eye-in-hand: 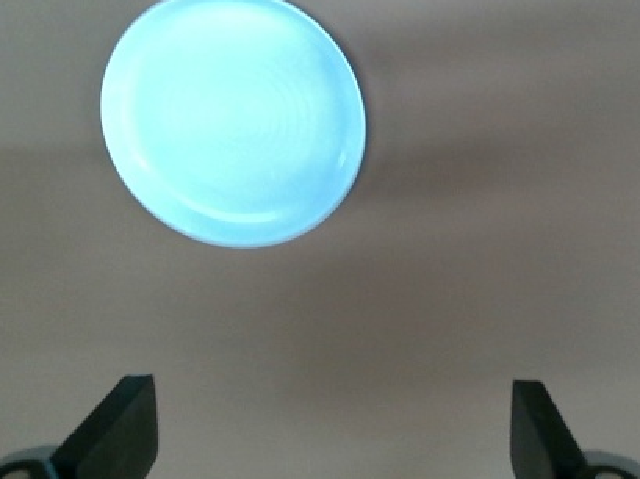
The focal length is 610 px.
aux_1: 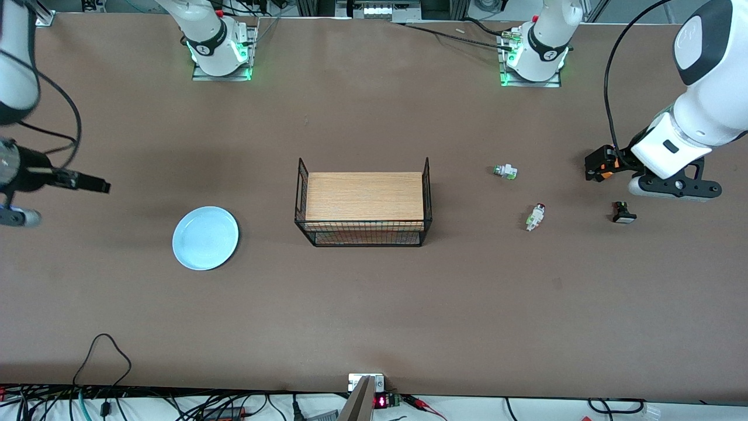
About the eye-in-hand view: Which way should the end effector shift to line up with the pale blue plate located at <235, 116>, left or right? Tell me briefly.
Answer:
Going by the photo, left.
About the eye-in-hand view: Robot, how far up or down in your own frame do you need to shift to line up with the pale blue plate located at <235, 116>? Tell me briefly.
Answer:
About 6.9 centimeters up.
